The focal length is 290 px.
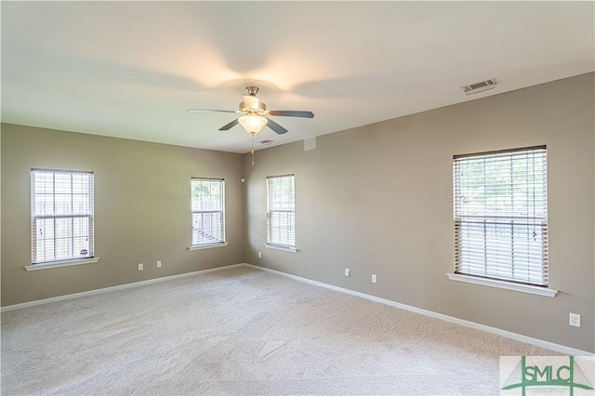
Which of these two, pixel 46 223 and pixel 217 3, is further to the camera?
pixel 46 223

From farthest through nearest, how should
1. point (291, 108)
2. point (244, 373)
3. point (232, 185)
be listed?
1. point (232, 185)
2. point (291, 108)
3. point (244, 373)

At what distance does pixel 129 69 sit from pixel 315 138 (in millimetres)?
3206

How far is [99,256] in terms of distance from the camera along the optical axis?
484 centimetres

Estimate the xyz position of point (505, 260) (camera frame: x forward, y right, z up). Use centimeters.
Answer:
(318, 226, -68)

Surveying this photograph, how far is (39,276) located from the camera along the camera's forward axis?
431cm

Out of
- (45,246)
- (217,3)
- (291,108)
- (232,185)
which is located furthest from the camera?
(232,185)

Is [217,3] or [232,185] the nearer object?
[217,3]

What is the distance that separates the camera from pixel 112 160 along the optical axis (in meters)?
4.99

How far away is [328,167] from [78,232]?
420 cm

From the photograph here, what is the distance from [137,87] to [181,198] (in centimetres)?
322

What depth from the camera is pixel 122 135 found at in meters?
4.89

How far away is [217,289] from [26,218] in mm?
2926

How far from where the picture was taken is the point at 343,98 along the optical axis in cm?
326

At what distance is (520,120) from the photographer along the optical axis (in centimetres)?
305

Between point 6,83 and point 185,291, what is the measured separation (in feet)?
11.4

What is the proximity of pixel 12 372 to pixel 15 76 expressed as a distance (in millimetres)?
2591

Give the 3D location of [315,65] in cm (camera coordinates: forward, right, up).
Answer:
(246, 15, 112)

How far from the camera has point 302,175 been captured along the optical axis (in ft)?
17.9

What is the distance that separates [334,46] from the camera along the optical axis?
216 centimetres

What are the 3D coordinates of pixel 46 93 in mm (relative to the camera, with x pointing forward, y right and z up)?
(2994, -2572, 1070)

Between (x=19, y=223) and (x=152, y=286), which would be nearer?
(x=19, y=223)

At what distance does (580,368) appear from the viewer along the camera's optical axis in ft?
8.26
